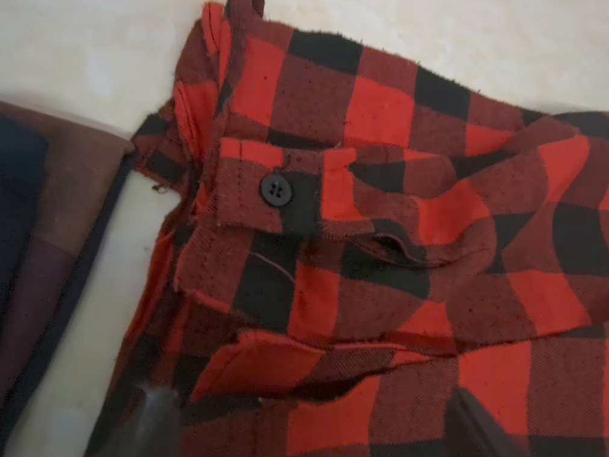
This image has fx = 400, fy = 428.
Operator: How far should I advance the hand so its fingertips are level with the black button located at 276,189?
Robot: ~7.5 cm
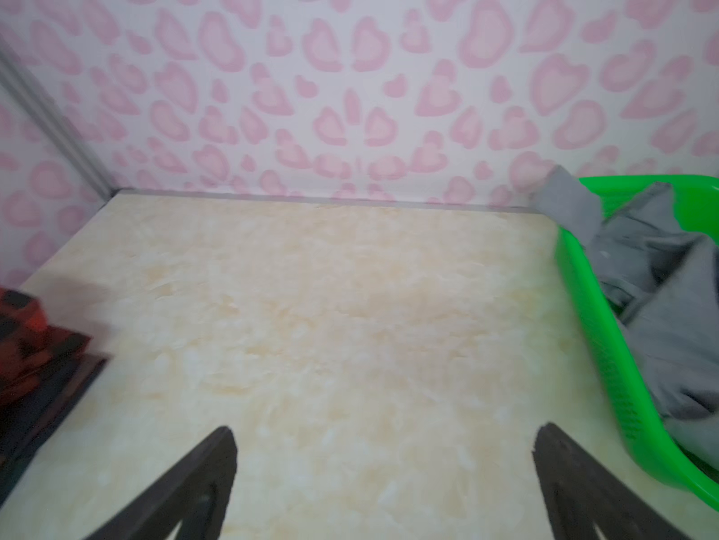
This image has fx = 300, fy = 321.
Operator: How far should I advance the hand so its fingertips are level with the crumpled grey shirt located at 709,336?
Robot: ~19.4 cm
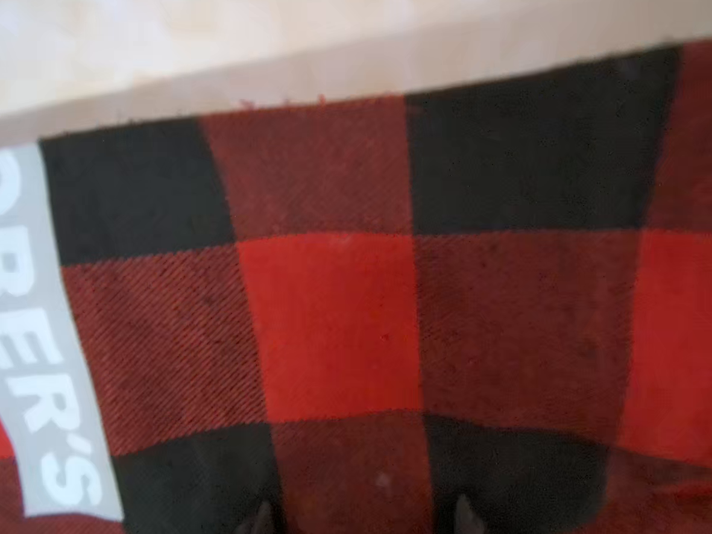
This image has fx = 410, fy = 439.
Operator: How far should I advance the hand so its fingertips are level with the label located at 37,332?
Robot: ~1.3 cm
